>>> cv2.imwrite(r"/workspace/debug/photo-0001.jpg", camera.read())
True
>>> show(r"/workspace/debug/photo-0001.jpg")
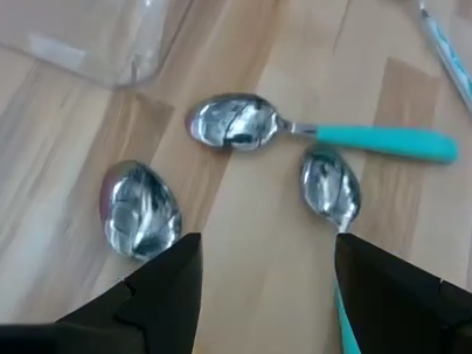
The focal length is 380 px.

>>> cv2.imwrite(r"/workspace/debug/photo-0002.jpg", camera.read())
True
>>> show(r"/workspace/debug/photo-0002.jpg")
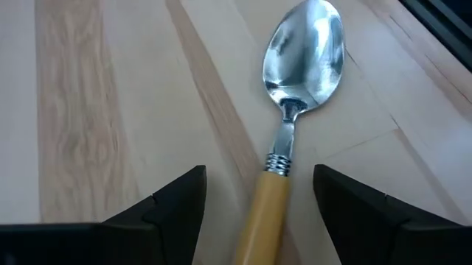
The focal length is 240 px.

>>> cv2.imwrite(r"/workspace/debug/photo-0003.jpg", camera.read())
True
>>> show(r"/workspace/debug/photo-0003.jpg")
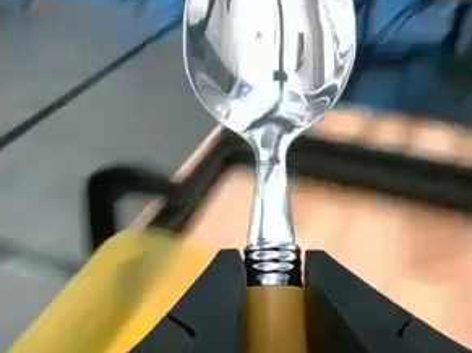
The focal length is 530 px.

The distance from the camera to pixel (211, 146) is 0.520 metres.
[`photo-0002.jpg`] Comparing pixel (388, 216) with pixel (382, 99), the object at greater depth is pixel (382, 99).
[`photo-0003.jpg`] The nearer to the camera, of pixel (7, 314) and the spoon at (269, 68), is the spoon at (269, 68).
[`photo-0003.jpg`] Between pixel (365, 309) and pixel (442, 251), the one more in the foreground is pixel (365, 309).
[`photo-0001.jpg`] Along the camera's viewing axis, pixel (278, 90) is 0.259 metres out.
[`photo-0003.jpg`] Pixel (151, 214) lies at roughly 0.405 metres from the camera.
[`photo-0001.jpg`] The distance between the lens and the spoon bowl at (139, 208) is 0.210 metres.
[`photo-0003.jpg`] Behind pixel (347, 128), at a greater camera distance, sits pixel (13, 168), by 1.353 metres.
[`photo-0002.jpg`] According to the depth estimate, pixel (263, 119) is 0.121 metres from the camera.
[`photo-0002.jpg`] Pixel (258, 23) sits 0.145 metres from the camera.
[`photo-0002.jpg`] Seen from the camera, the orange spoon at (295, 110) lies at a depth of 0.117 metres.
